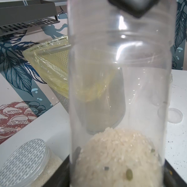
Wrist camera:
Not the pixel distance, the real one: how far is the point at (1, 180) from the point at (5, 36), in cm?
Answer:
48.6 centimeters.
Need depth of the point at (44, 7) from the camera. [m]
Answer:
0.399 meters.
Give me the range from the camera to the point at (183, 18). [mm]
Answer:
410 millimeters.
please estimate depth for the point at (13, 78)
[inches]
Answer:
21.4 inches.
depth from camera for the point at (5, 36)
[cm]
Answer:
49.8 centimeters.
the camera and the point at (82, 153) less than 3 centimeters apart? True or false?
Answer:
False.
